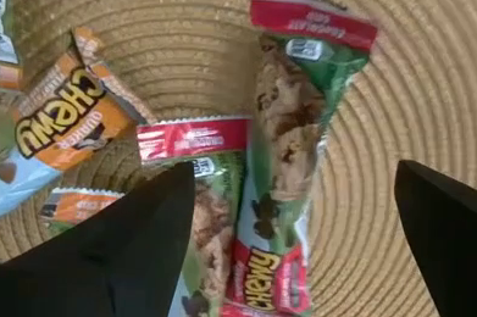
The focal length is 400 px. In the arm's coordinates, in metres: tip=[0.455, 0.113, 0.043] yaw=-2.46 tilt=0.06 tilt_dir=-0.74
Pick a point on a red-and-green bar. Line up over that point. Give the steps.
Red-and-green bar: pixel (292, 120)
Spot straight below the gripper: (290, 139)
Error right in the picture ≈ 0.001 m
Error up in the picture ≈ 0.007 m
Picture right, in the arm's axes = (cos(yaw), sin(yaw)) = (cos(-2.46), sin(-2.46)) = (-0.777, -0.630)
Picture up, in the arm's axes = (-sin(yaw), cos(yaw)) = (0.630, -0.777)
Move = error right * picture right + error up * picture up = 0.001 * (-0.777, -0.630) + 0.007 * (0.630, -0.777) = (0.004, -0.006) m
Target = tip + move = (0.455, 0.113) + (0.004, -0.006) = (0.459, 0.107) m
Length of the move = sqrt(0.004^2 + (-0.006)^2) = 0.007 m
Already lined up (within 0.02 m)? 0.007 < 0.02, so yes
